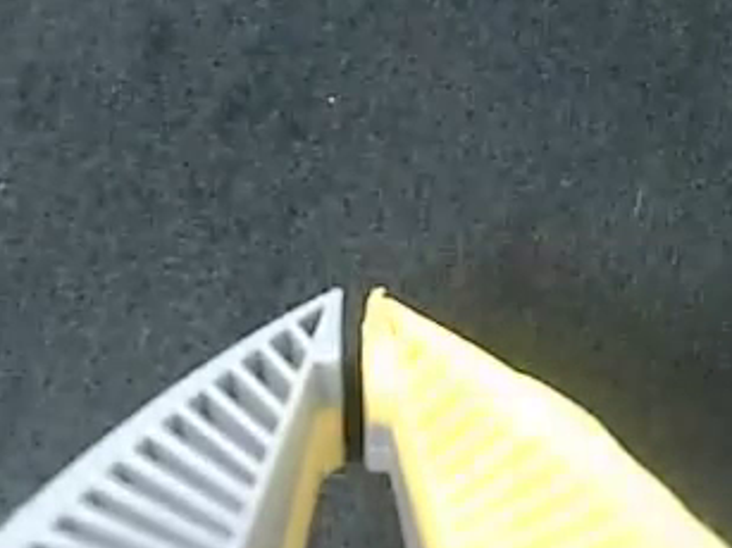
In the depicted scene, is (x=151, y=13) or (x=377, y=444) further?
(x=151, y=13)

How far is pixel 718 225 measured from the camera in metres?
0.149

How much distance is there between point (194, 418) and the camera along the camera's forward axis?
10.7 cm

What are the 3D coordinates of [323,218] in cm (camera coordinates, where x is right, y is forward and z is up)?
(-0.6, 15.2, 0.8)

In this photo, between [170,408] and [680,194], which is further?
[680,194]

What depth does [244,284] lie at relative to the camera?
15.1cm

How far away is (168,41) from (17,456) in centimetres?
6.0

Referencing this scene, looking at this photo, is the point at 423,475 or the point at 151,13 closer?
the point at 423,475

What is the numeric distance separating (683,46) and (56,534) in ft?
0.352

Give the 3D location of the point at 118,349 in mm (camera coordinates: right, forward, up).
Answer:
(-34, 151, -10)

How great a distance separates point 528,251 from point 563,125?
0.019m

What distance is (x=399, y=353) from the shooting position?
0.394 feet

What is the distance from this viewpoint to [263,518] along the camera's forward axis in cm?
9.8

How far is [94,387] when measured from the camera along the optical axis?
151 millimetres

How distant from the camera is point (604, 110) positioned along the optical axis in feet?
0.499

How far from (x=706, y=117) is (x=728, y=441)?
45mm

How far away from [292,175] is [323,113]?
0.010 meters

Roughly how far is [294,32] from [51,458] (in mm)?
67

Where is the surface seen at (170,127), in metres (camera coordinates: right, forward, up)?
(-0.028, 0.155, 0.021)

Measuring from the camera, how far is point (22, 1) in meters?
0.158

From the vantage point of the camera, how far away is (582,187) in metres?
0.151
